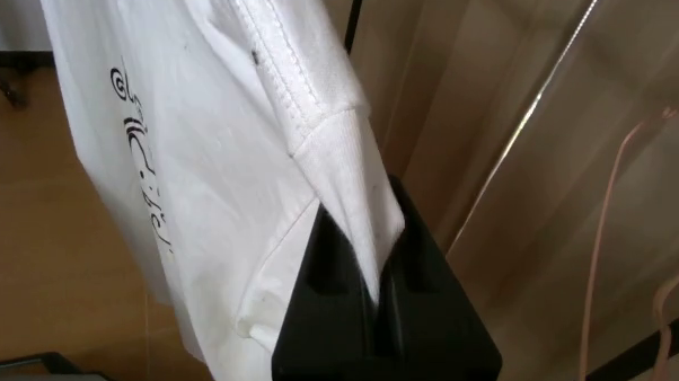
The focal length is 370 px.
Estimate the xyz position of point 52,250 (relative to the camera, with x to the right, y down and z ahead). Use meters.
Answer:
(-0.983, 0.206, 1.219)

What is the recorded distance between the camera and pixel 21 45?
6.046ft

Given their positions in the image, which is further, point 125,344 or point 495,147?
point 125,344

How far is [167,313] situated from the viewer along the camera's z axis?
1.139 meters

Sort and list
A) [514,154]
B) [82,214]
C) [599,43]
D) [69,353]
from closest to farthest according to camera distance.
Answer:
[599,43] < [514,154] < [69,353] < [82,214]

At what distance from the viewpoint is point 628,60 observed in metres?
0.502

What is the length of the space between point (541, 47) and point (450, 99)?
0.829 ft

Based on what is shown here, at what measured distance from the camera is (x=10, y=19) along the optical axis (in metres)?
1.762

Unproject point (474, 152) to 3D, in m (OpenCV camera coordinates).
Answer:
(0.298, -0.084, 0.812)

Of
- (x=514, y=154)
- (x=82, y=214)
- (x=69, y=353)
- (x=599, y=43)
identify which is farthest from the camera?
(x=82, y=214)

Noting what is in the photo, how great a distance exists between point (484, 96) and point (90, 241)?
1351 mm

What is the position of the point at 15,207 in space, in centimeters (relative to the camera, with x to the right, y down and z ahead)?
(-119.9, 6.4, 131.5)

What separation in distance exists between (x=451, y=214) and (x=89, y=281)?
45.48 inches

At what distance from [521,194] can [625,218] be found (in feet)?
0.618

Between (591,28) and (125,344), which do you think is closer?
(591,28)

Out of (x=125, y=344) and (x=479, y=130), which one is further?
(x=125, y=344)

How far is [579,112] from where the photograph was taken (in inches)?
22.83

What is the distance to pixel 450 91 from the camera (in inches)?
33.19

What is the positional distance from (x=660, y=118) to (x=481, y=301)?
0.578 metres

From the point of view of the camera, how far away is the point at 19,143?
156.6 cm

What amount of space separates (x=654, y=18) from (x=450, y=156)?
462 millimetres

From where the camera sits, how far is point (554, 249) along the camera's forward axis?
688 mm

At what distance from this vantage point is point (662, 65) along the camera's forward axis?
18.50 inches
